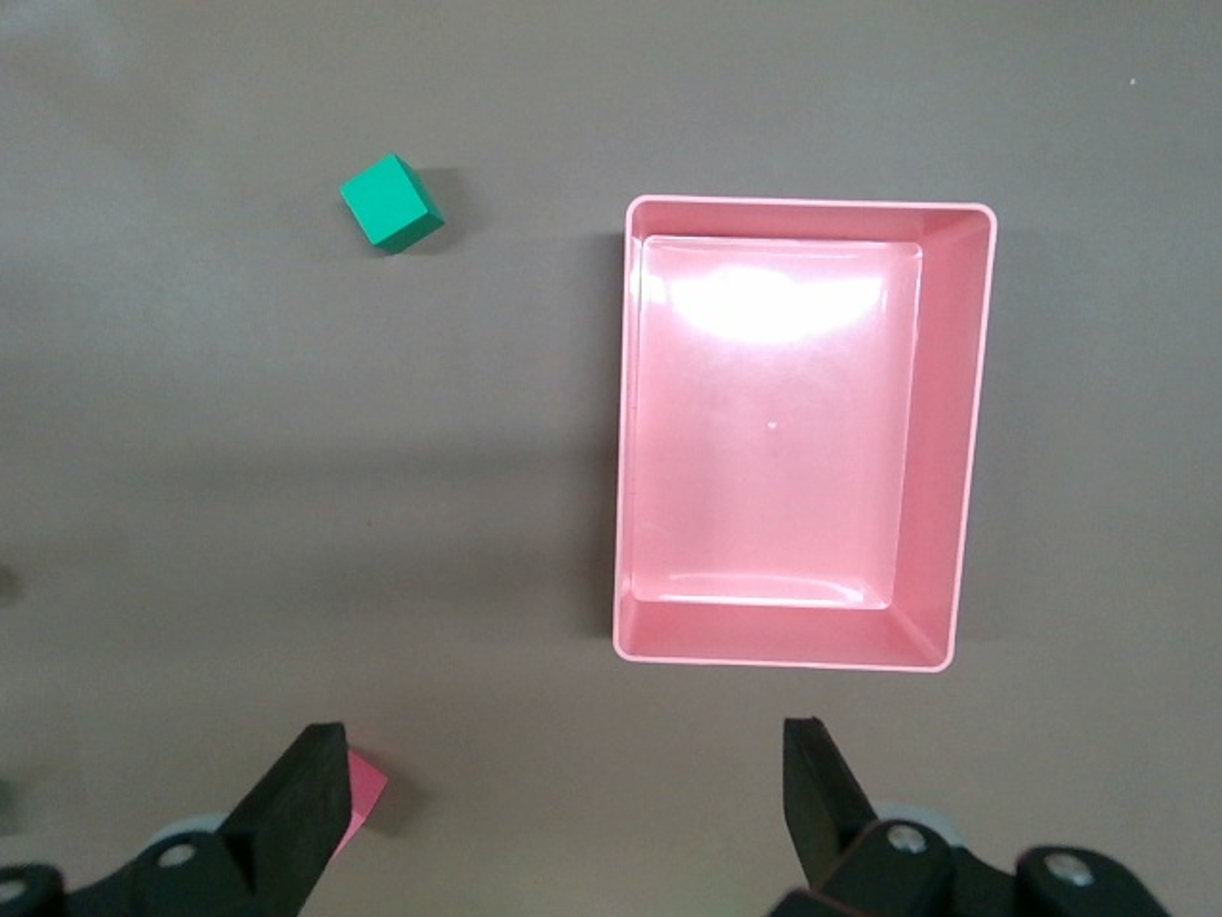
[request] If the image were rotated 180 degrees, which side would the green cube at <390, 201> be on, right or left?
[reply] Right
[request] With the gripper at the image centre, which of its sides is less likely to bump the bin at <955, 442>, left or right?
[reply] Left
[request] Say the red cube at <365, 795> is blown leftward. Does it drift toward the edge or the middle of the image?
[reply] The edge
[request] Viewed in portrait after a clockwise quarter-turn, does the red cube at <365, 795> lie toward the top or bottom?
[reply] Top
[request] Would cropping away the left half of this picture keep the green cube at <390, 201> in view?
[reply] No
